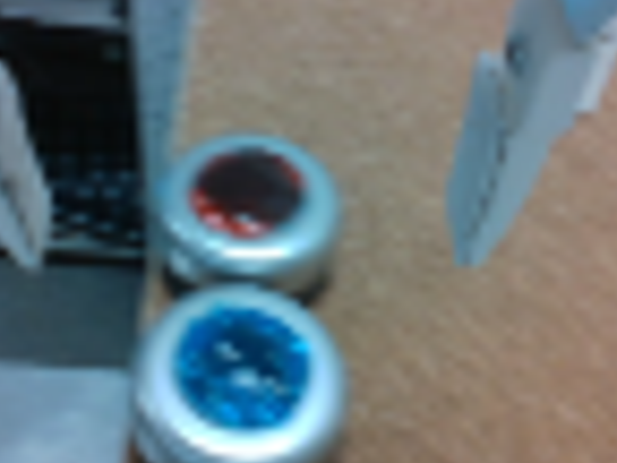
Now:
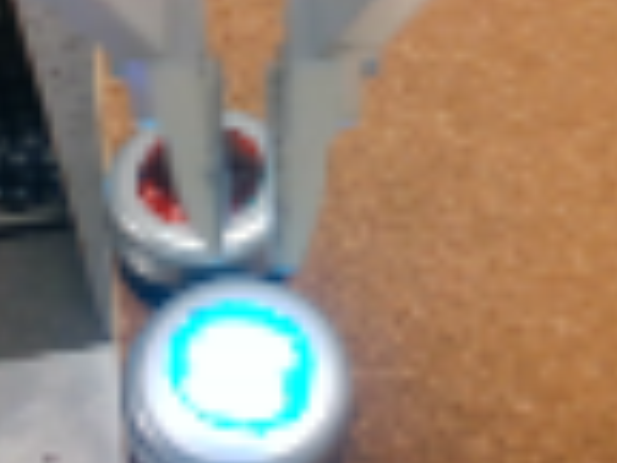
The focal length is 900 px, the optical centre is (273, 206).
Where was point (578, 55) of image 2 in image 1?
out of view
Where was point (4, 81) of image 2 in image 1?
[113, 119]
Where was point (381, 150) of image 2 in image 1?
[428, 214]
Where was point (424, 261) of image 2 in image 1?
[445, 323]
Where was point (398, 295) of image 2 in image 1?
[413, 349]
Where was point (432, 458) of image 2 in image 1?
out of view
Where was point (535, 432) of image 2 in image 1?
out of view
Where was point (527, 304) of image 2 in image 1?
[536, 384]
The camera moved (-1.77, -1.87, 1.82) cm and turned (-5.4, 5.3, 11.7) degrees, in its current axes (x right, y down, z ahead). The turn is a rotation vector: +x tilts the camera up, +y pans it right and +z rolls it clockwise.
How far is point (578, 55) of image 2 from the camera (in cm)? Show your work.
In image 1: out of view, so can't triangulate
Estimated depth ≈ 38.8 cm
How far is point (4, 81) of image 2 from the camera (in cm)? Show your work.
In image 1: (113, 119)
Lens distortion: small
With the camera's turn undone = (113, 119) rotated by (5.4, -5.3, -11.7) degrees = (0, 74)
Parallax in y = 74 - 81 = -7 px, too small to triangulate
Estimated depth ≈ 187.3 cm
